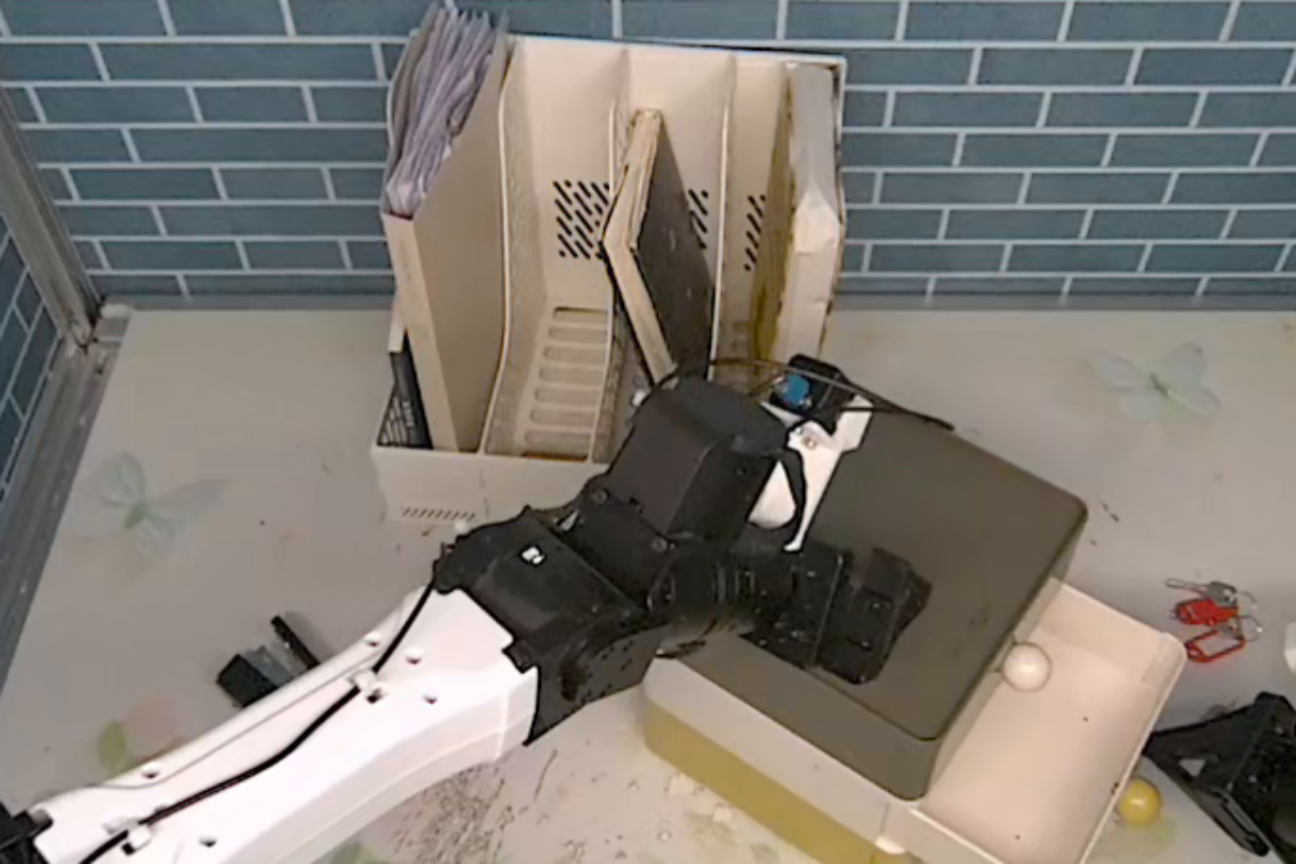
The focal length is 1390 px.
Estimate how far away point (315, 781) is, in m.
0.487
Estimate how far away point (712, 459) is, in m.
0.590
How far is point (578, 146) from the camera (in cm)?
111.8
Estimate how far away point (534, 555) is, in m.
0.577
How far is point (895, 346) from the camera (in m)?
1.215
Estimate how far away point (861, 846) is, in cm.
84.4
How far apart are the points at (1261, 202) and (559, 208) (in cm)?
60.2
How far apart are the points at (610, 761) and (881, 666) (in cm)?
31.0
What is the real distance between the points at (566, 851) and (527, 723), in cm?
39.8
